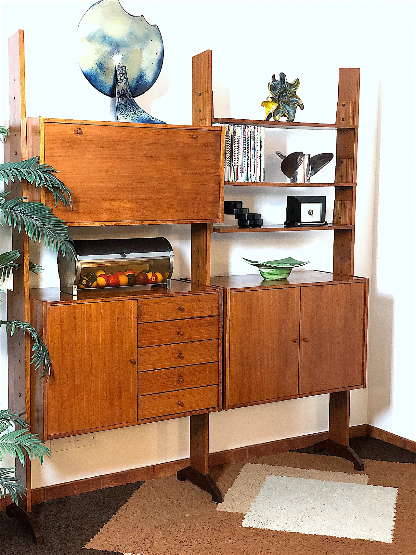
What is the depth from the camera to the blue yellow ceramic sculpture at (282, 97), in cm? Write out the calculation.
Opposite edges: (279, 73), (279, 118)
True size parallel to the image plane: about 21.4 cm
Size in pixels = 118 - 73 = 45 px
Focal length: about 620 px
Depth = focal length * true size / size in pixels = 620 * 21.4 / 45 = 294.8 cm
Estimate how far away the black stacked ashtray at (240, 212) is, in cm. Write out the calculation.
Opposite edges: (223, 202), (261, 227)
True size parallel to the image plane: about 20.7 cm
Size in pixels = sqrt((261 - 223)^2 + (227 - 202)^2) = 45 px
Depth = focal length * true size / size in pixels = 620 * 20.7 / 45 = 285.2 cm
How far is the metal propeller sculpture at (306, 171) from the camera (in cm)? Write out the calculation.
Opposite edges: (275, 153), (333, 154)
True size parallel to the image plane: about 28.1 cm
Size in pixels = sqrt((333 - 275)^2 + (154 - 153)^2) = 58 px
Depth = focal length * true size / size in pixels = 620 * 28.1 / 58 = 300.4 cm
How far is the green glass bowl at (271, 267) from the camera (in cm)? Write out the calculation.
Opposite edges: (246, 262), (308, 261)
True size parallel to the image plane: about 30.0 cm
Size in pixels = sqrt((308 - 246)^2 + (262 - 261)^2) = 62 px
Depth = focal length * true size / size in pixels = 620 * 30.0 / 62 = 300.0 cm
